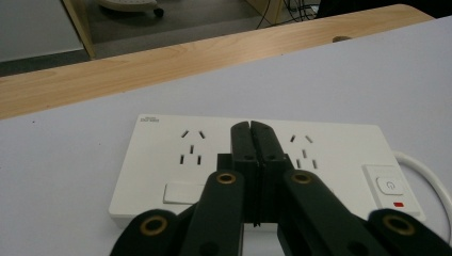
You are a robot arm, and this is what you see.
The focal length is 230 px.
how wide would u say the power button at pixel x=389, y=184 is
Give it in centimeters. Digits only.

1.8

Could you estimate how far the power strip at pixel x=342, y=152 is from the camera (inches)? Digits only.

7.3

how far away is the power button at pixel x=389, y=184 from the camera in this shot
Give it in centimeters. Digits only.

16.8

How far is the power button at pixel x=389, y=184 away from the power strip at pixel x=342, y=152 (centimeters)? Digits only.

3.8

